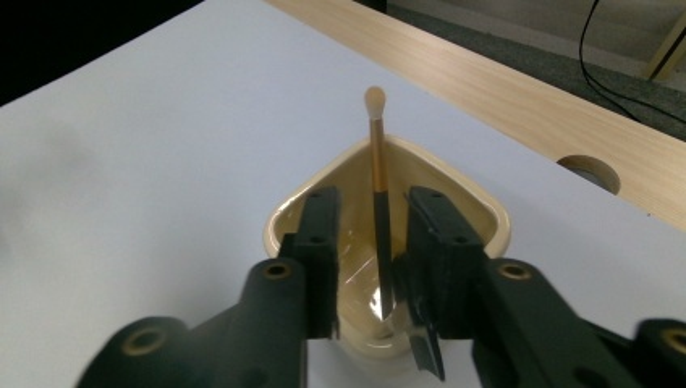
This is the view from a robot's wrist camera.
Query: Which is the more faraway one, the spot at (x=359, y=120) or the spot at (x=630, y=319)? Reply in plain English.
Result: The spot at (x=359, y=120) is the more distant one.
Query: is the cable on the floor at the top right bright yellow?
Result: No, the cable at the top right is black.
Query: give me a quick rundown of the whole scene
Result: A dark two-fingered gripper reaches over a cream, rounded-corner container with a slim brush-like stick standing up in it. The container sits on a white surface with a light wood-look edge that has a round hole in it. Grey flooring and a black cable show at the top right.
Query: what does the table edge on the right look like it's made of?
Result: Light wood or wood-effect laminate
